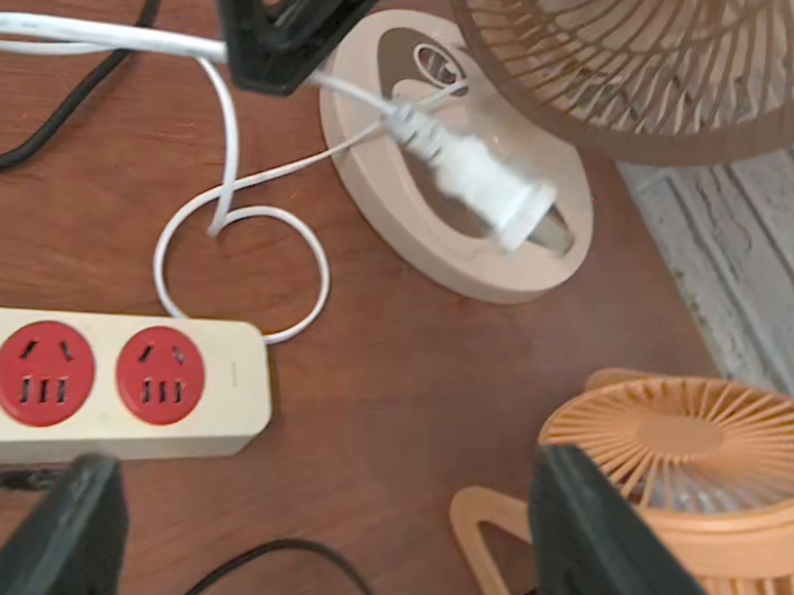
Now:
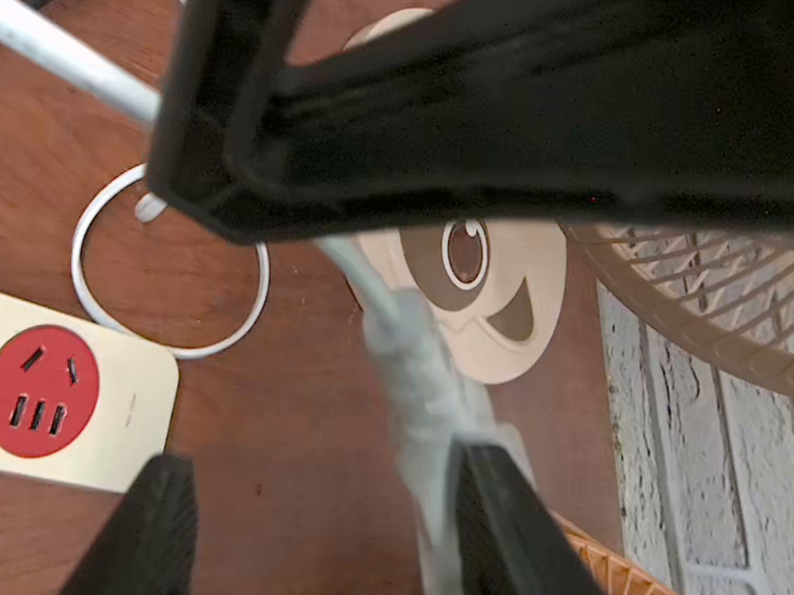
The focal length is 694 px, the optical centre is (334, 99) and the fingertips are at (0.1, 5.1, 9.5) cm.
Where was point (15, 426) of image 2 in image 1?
[149, 403]
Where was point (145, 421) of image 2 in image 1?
[248, 379]
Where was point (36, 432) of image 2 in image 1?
[165, 403]
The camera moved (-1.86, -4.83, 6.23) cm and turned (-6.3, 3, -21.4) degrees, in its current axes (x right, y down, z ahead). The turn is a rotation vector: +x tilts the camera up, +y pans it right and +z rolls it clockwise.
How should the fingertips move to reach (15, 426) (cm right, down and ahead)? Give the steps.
Match in image 1: (149, 403)
Lens distortion: small
Corrected for the turn = (149, 403) rotated by (6.3, -3, 21.4) degrees = (34, 230)
Disparity in y = 230 - 426 = -196 px
Pixels from centre = 230 - 99 = 131 px
Depth = (focal length · move down - pixels from centre · move ahead) / disparity = (694 · (-4.83) - 131 · 6.23) / (-196) = (-3352.02 - 816.13) / (-196) = -4168.15 / (-196) = 21.3 cm
Right of the camera ≈ -9.8 cm
Down from the camera ≈ 9.4 cm
From the fingertips = (right, down, depth) - fingertips = (-9.8, 9.4, 21.3) - (0.1, 5.1, 9.5) = (-9.9, 4.3, 11.8) cm
Between the fingers? no
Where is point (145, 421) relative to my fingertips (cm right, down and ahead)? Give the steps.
Match in image 1: (248, 379)
Lens distortion: small
Corrected for the turn = (248, 379) rotated by (6.3, -3, 21.4) degrees = (135, 243)
Disparity in y = 243 - 421 = -178 px
Pixels from centre = 243 - 99 = 144 px
Depth = (focal length · move down - pixels from centre · move ahead) / disparity = (694 · (-4.83) - 144 · 6.23) / (-178) = (-3352.02 - 897.12) / (-178) = -4249.14 / (-178) = 23.9 cm
Right of the camera ≈ -6.5 cm
Down from the camera ≈ 10.4 cm
From the fingertips = (right, down, depth) - fingertips = (-6.5, 10.4, 23.9) - (0.1, 5.1, 9.5) = (-6.6, 5.3, 14.4) cm
Between the fingers? no
